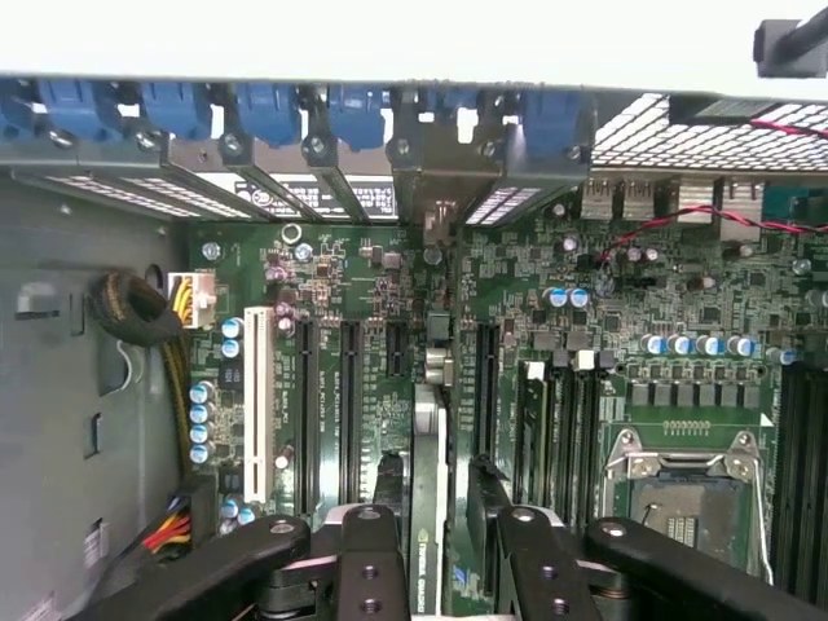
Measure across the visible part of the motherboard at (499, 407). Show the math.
Real size ~ 26.8 cm
Endpoints: (196, 410), (779, 406)
Size in the image = sqrt((779 - 196)**2 + (410 - 406)**2) = 583 px
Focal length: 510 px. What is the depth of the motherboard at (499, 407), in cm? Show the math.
Distance from the camera = focal length * real size / size in the image = 510 * 26.8 / 583 = 23.4 cm
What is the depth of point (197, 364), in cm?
23.1
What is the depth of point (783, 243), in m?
0.232
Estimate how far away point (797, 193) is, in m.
0.223
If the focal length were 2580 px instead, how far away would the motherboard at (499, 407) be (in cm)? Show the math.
Distance from the camera = focal length * real size / size in the image = 2580 * 26.8 / 583 = 118.6 cm
